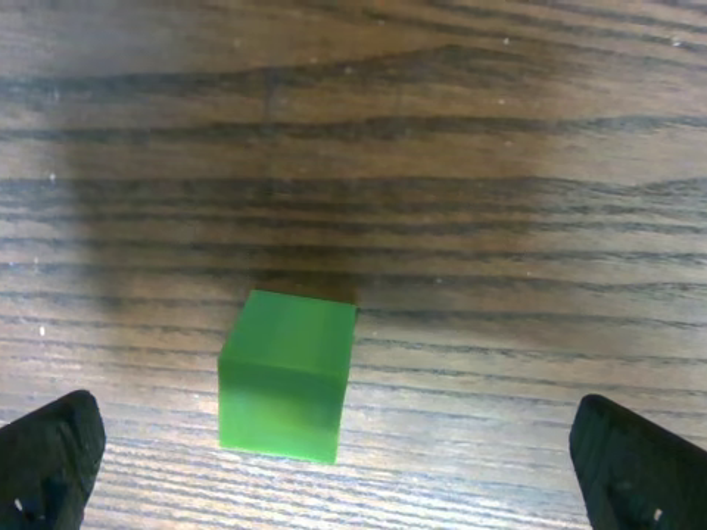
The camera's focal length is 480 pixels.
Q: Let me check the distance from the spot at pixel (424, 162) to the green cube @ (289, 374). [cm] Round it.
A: Roughly 5 centimeters.
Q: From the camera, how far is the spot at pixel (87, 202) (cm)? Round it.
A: Roughly 11 centimeters.
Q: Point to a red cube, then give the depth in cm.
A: Not in frame.
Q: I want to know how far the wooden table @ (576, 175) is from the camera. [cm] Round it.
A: Roughly 10 centimeters.
